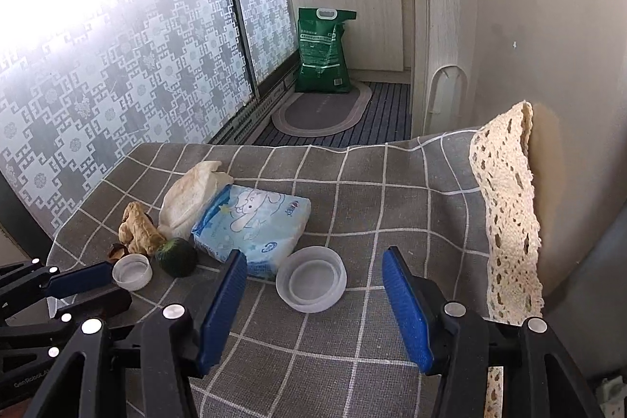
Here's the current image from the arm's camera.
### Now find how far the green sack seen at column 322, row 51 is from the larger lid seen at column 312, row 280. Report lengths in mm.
1271

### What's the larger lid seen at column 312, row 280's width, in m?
0.041

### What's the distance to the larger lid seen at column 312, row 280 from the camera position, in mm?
163

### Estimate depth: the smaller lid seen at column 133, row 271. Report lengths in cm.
18.1

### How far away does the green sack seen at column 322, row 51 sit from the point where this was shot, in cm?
126.7

